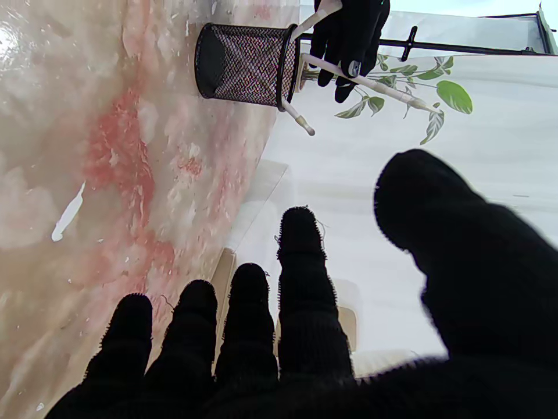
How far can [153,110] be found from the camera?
0.283 metres

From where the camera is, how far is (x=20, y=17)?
0.149 m

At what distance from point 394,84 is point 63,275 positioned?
3.075 ft

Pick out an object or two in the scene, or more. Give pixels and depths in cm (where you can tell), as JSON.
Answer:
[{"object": "held brush", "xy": [380, 88]}, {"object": "holder", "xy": [246, 64], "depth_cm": 33.9}]

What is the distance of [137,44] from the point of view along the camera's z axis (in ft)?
0.796

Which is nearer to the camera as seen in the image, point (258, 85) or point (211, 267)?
point (258, 85)

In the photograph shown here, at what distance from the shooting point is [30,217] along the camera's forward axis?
18.2cm

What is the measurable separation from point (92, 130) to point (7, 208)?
0.078m

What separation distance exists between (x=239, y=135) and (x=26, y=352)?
425 millimetres

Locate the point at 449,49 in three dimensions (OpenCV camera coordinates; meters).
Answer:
(0.548, -0.520, 1.082)

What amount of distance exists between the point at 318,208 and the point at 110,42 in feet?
1.720

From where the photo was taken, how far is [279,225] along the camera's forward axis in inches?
25.73

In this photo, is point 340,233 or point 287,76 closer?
point 287,76

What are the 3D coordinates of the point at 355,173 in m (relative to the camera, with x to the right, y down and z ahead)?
(0.170, -0.082, 0.739)

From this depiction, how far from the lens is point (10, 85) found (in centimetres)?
15.2

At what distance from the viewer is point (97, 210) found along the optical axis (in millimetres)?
239

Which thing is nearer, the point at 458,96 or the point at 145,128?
the point at 145,128

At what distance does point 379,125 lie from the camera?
2.710ft
